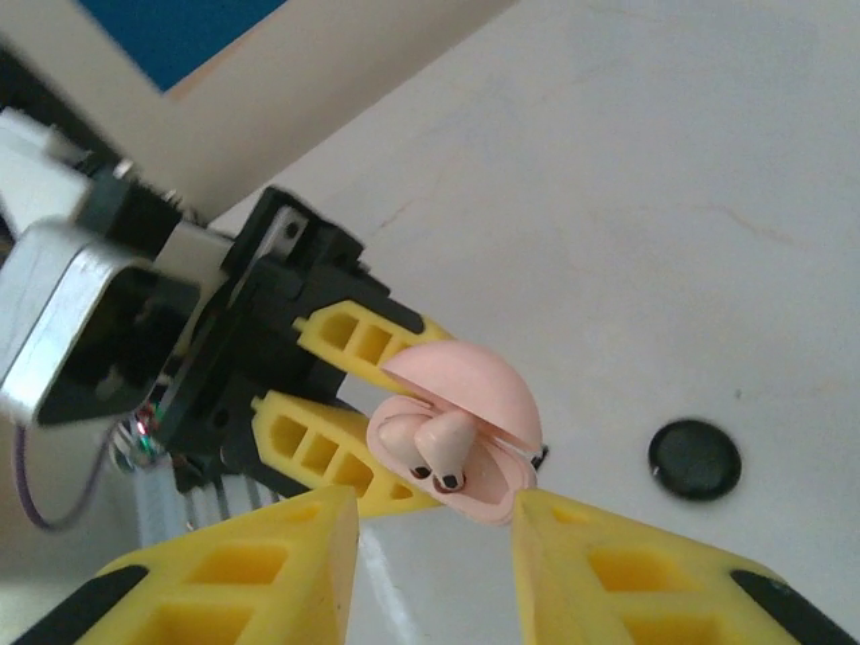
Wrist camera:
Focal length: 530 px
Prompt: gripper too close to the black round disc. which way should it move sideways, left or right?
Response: Left

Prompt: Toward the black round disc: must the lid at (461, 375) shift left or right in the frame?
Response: Right

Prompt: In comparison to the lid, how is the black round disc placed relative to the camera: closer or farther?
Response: Farther

